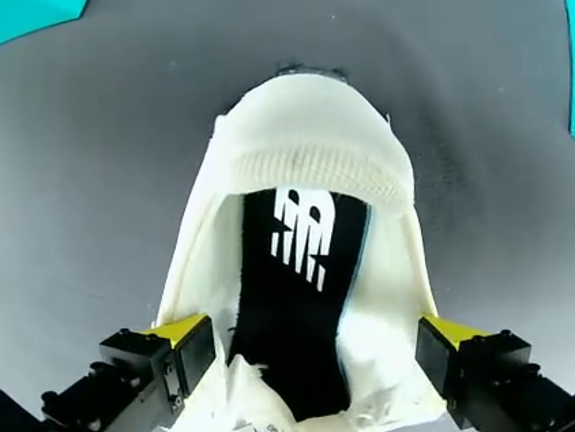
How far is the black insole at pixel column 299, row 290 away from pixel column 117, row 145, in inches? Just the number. 5.7
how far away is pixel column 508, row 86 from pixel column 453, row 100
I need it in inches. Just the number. 2.3
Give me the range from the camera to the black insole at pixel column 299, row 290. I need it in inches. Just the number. 5.7
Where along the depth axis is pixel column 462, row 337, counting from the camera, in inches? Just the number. 3.0
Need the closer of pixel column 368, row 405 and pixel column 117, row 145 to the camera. pixel column 368, row 405
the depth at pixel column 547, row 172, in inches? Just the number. 6.5
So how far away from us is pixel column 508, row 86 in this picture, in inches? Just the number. 5.9
